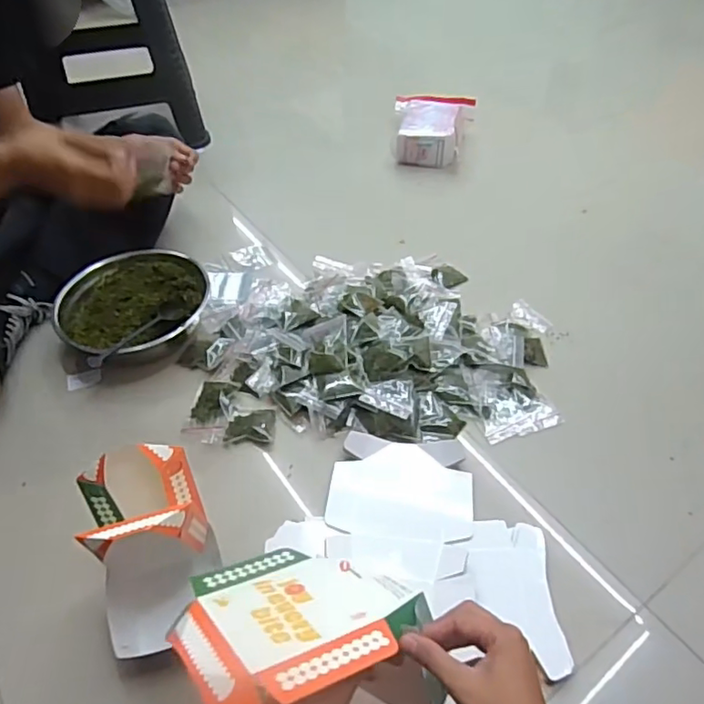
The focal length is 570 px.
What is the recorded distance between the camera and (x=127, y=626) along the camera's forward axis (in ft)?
1.930

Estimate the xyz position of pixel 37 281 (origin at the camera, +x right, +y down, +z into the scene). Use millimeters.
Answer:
(-511, -114, 955)

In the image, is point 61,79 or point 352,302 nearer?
point 352,302

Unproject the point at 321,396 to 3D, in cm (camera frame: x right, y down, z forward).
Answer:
(-4.1, 6.2, 79.9)

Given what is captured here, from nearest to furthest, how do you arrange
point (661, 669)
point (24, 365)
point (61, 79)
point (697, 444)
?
point (661, 669) → point (697, 444) → point (24, 365) → point (61, 79)

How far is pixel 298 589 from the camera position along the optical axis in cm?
47.0

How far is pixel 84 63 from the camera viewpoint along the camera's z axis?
1.414 meters

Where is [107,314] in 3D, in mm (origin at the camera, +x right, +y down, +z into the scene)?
(-378, -58, 905)

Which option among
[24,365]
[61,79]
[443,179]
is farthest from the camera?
[61,79]

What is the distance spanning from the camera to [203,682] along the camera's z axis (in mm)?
386

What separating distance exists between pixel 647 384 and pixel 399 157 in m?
0.750

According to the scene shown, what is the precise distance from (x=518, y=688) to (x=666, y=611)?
13.44 inches

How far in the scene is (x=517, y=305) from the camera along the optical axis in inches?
37.33

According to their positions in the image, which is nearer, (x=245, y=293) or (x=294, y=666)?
(x=294, y=666)

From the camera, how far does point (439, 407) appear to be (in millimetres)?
805

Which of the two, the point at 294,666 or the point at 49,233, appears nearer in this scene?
the point at 294,666

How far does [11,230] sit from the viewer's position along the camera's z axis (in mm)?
934

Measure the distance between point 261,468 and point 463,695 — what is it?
1.395 ft

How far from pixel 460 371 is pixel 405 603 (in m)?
0.438

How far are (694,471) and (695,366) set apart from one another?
164mm

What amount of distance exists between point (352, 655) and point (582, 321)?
68.2 centimetres

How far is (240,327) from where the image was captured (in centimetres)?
90.3

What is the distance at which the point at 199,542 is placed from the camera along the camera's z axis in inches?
24.77
